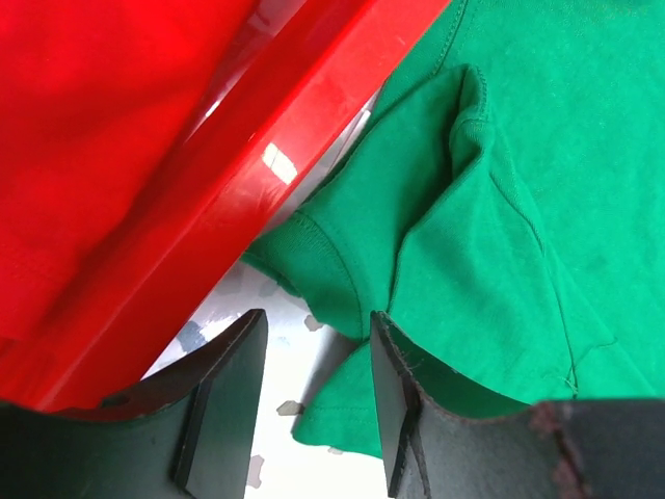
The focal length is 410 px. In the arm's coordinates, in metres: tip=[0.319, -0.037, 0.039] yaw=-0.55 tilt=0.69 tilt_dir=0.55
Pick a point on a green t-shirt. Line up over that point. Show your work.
Green t-shirt: pixel (493, 213)
Spot straight below the gripper: (299, 299)
Gap right in the image ≈ 0.101 m
Gap up in the image ≈ 0.032 m
Image right, in the arm's axes = (cos(yaw), sin(yaw)) = (cos(-0.55), sin(-0.55)) = (0.853, -0.523)
Image up, in the arm's axes = (-sin(yaw), cos(yaw)) = (0.523, 0.853)
Move = gap right * image right + gap up * image up = 0.101 * (0.853, -0.523) + 0.032 * (0.523, 0.853) = (0.103, -0.026) m
Target = tip + move = (0.319, -0.037) + (0.103, -0.026) = (0.422, -0.063) m
Distance to move = sqrt(0.103^2 + (-0.026)^2) = 0.106 m
Lined up to begin with (within 0.02 m)? 0.106 >= 0.02, so no
